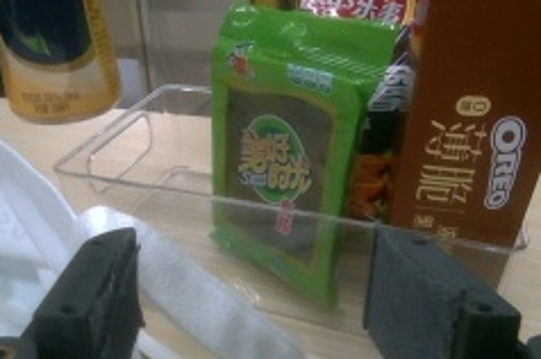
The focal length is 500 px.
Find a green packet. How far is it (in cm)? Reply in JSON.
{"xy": [301, 62], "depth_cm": 23.8}
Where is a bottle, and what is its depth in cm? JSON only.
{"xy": [57, 53], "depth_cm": 19.6}
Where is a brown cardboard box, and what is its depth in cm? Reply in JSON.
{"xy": [512, 10], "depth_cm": 16.8}
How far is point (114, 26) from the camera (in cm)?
168.1
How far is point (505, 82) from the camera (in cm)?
18.2
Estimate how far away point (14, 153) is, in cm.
15.3
